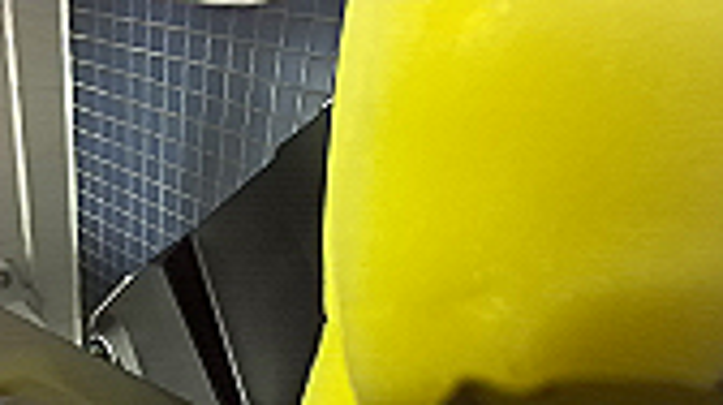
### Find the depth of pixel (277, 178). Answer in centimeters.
~32.7 cm

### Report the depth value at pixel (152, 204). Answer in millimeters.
~822 mm

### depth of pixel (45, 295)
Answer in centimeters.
~98.2 cm

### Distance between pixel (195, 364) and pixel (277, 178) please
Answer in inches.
~9.4 in

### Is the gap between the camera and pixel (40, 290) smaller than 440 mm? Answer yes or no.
no

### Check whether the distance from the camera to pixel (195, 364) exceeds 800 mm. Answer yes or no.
no

